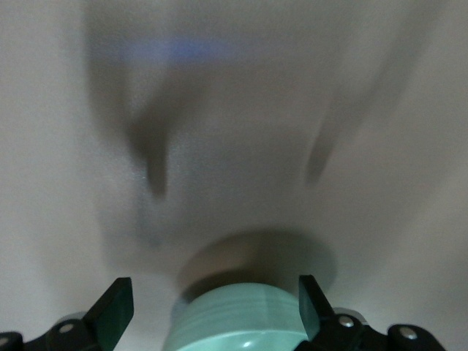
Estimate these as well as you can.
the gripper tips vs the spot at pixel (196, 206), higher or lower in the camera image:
lower
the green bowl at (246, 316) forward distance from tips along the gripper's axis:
1.5 centimeters
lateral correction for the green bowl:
right
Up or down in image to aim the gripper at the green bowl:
down
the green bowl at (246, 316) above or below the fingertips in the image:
below
